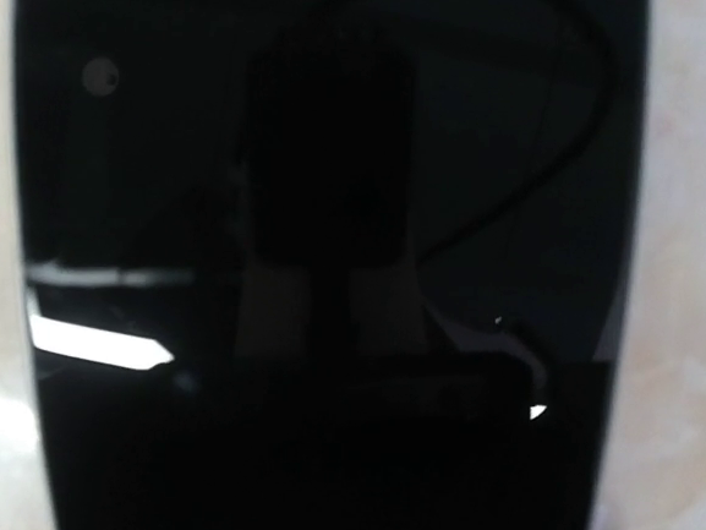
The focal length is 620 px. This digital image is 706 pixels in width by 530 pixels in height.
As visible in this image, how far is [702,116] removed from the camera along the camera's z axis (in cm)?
8.9

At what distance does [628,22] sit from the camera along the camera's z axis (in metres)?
0.085

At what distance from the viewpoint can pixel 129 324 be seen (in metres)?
0.084

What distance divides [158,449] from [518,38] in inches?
3.09

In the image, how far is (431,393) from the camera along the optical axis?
3.55 inches

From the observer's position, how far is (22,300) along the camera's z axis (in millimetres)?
85

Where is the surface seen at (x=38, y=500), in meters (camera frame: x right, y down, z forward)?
(-0.050, 0.038, 0.090)

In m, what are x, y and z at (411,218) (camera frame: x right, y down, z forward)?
(0.008, -0.006, 0.086)

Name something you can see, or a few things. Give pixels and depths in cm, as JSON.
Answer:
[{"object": "phone", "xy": [329, 218], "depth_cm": 8.5}]

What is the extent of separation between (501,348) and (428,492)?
0.025 metres

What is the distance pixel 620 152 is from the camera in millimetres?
87

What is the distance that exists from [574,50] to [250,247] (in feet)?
0.176

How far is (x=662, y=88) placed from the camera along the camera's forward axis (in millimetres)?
87

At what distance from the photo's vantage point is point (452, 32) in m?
0.083

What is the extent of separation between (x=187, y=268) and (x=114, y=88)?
0.087 ft
